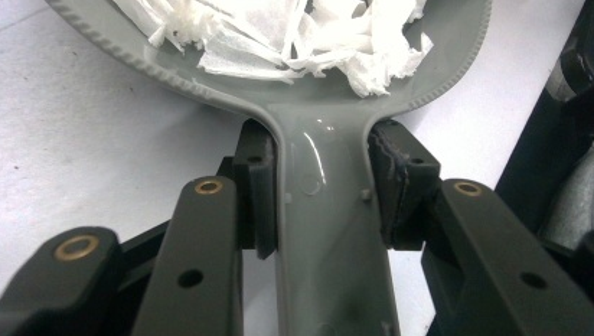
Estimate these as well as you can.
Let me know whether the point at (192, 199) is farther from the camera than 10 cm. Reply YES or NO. NO.
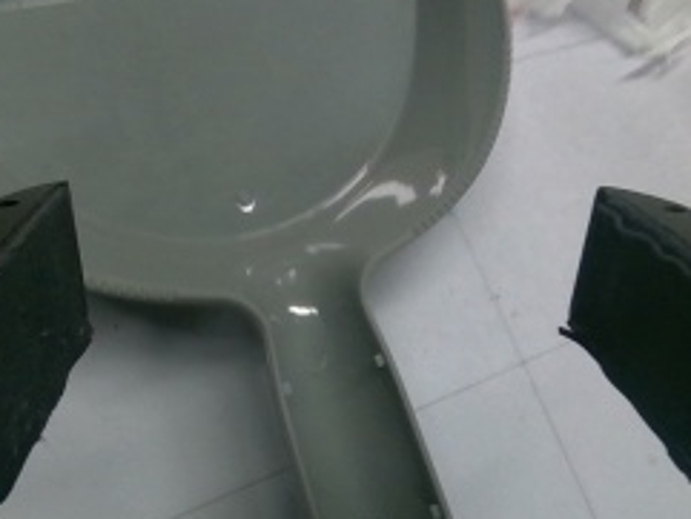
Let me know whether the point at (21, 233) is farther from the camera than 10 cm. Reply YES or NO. NO.
